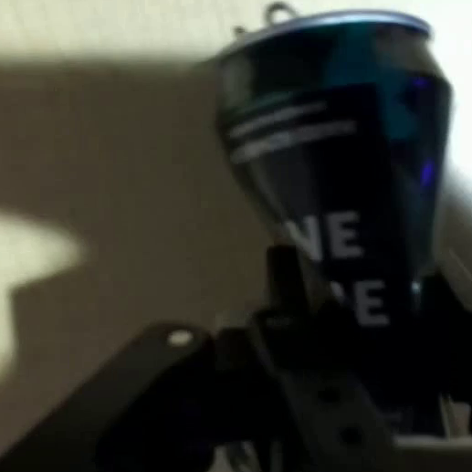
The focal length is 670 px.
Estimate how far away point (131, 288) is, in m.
0.218
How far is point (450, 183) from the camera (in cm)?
21.2
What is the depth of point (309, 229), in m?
0.136
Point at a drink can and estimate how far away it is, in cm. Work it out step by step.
Pixel: (335, 125)
Endpoints: (333, 13), (333, 290)
Size in the image = 290 - 13 = 277 px
True size ≈ 5.6 cm
Distance from the camera = focal length × true size / size in the image = 670 × 5.6 / 277 = 13.5 cm
